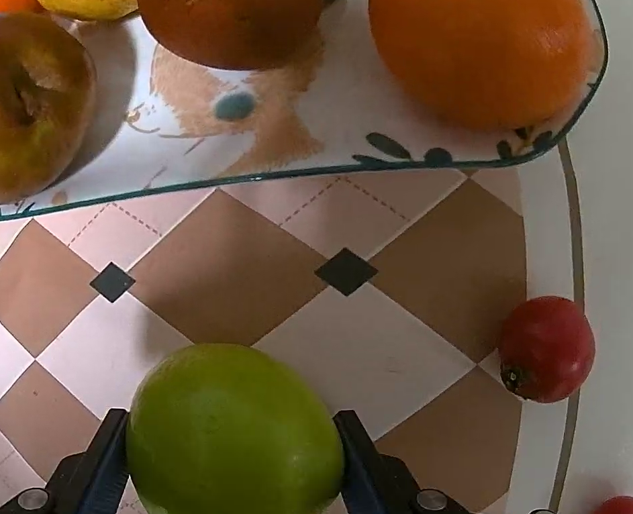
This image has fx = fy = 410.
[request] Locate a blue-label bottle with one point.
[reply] I can't tell, because I don't see any blue-label bottle.
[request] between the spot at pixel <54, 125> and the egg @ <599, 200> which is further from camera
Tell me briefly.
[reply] I can't find the egg in this picture.
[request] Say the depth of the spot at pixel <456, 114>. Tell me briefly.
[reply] 0.100 metres.
